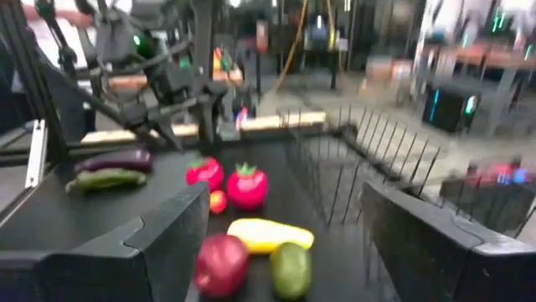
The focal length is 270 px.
From the current fingertip position, the red apple at (220,273) is reached by moving 6.0 centimeters left, 16.9 centimeters down and 12.7 centimeters forward.
The side offset from the fingertips to the red tomato at (248,179) works out to 4.1 centimeters left.
The approach-axis offset between the TCP and the red tomato at (248,179) is 29.8 centimeters.
From the end effector fingertips to the avocado at (291,256) it is 21.9 centimeters.
